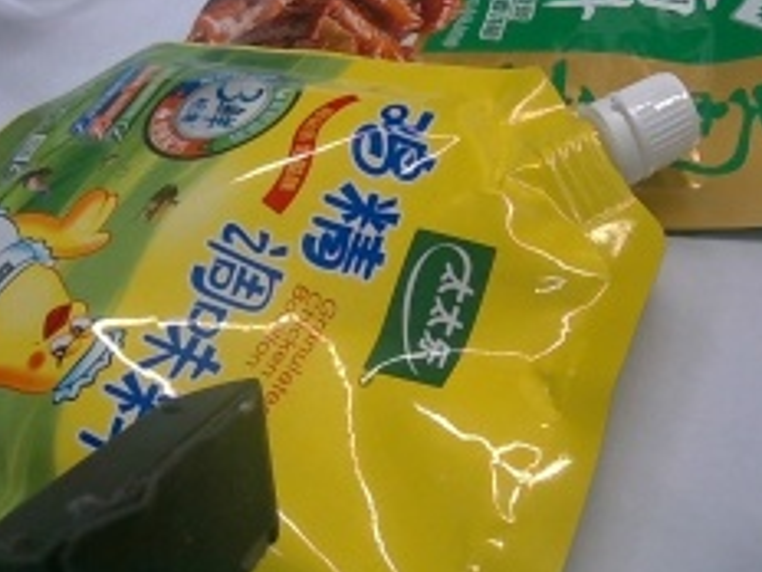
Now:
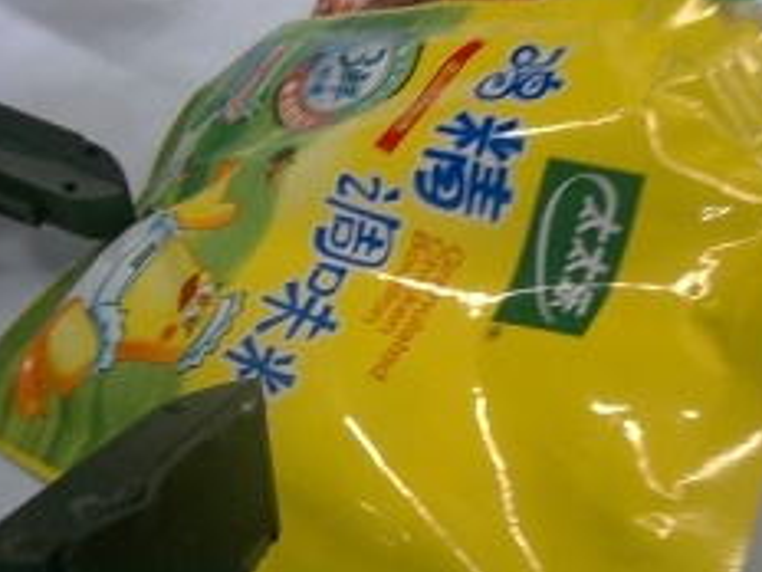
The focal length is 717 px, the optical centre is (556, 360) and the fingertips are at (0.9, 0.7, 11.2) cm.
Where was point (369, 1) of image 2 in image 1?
[243, 33]
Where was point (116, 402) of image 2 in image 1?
out of view
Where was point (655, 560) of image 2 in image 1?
out of view
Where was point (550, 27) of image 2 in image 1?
[419, 94]
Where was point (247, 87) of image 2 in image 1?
[116, 105]
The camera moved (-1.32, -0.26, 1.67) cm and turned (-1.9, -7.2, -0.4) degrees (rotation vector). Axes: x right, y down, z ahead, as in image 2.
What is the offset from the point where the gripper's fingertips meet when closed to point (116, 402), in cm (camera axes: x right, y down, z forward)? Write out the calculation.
Same point in image 1: out of view, so can't triangulate
Depth ≈ 15.0 cm
Right of the camera = (x - centre x) × depth / focal length = (116 - 556) × 15.0 / 717 = -9.2 cm
Down from the camera = (y - centre y) × depth / focal length = (402 - 360) × 15.0 / 717 = 0.9 cm
Offset = (right, down, depth) - fingertips = (-9.2, 0.9, 15.0) - (0.9, 0.7, 11.2) = (-10.1, 0.2, 3.8) cm
Between the fingers? no
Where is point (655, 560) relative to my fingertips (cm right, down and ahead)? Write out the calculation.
Same point in image 1: out of view, so can't triangulate
Depth ≈ 11.3 cm
Right of the camera = (x - centre x) × depth / focal length = (655 - 556) × 11.3 / 717 = 1.6 cm
Down from the camera = (y - centre y) × depth / focal length = (560 - 360) × 11.3 / 717 = 3.2 cm
Offset = (right, down, depth) - fingertips = (1.6, 3.2, 11.3) - (0.9, 0.7, 11.2) = (0.7, 2.5, 0.1) cm
Between the fingers? no
